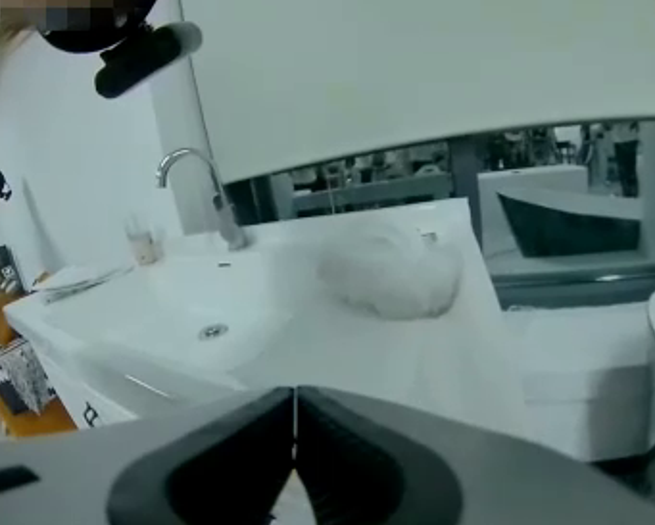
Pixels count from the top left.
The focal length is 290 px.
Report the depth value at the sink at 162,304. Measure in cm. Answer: 71.7 centimeters
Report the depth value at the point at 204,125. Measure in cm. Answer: 87.1 centimeters
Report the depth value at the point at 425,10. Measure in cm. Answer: 51.8 centimeters
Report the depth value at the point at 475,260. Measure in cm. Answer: 31.1 centimeters
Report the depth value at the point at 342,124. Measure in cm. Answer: 70.8 centimeters
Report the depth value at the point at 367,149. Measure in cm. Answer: 71.4 centimeters
